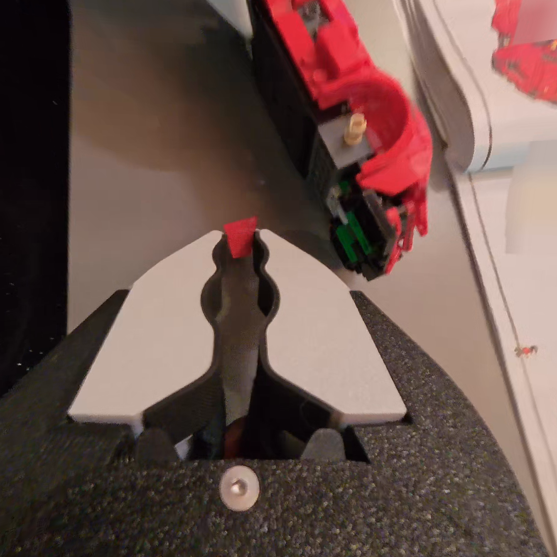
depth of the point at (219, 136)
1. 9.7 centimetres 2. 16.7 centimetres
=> 2.
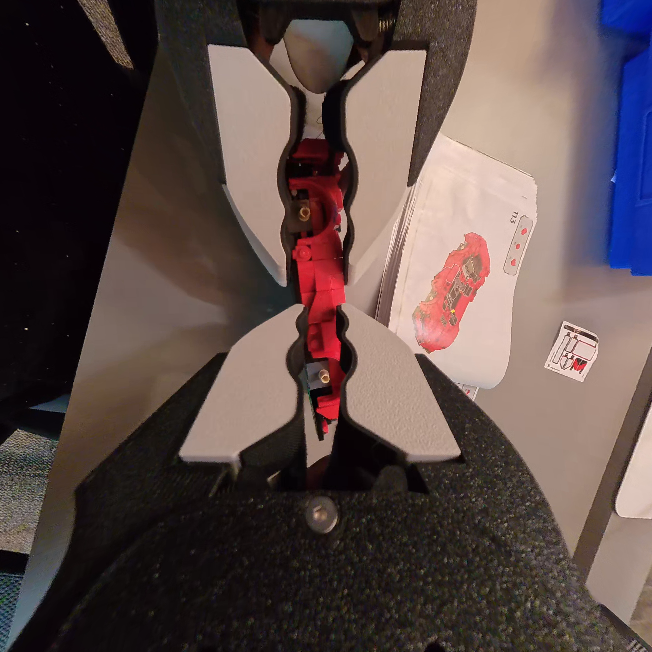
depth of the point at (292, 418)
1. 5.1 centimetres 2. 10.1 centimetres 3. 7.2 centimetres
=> 3.
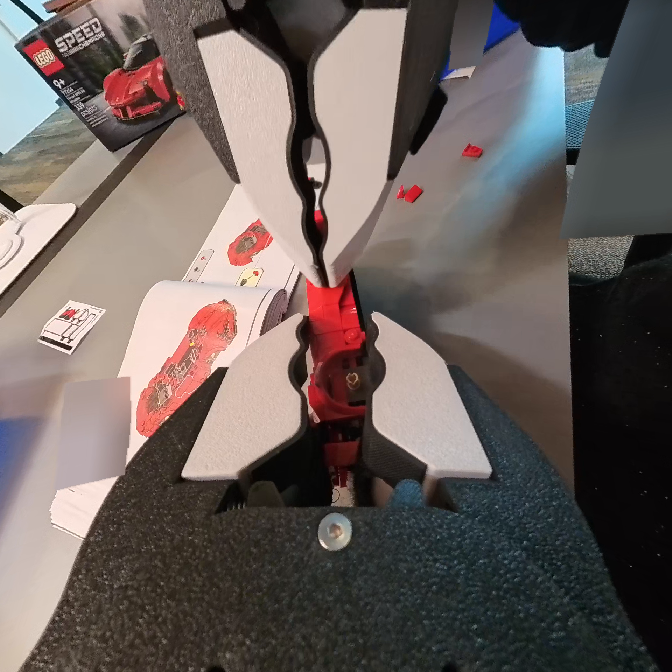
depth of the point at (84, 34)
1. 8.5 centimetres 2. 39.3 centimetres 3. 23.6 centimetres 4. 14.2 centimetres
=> 2.
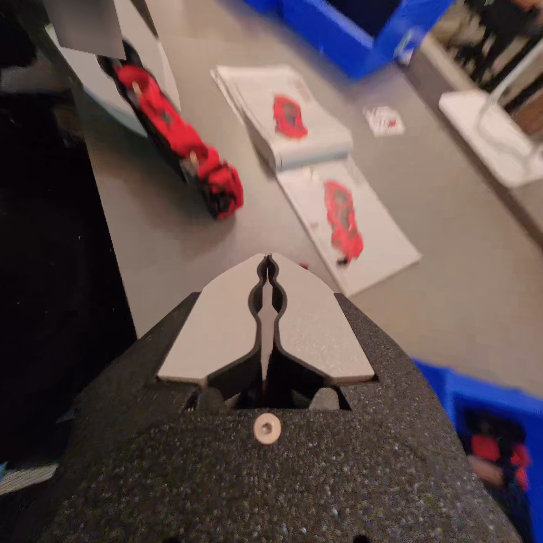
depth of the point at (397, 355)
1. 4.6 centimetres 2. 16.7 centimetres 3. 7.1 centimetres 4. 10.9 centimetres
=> 3.
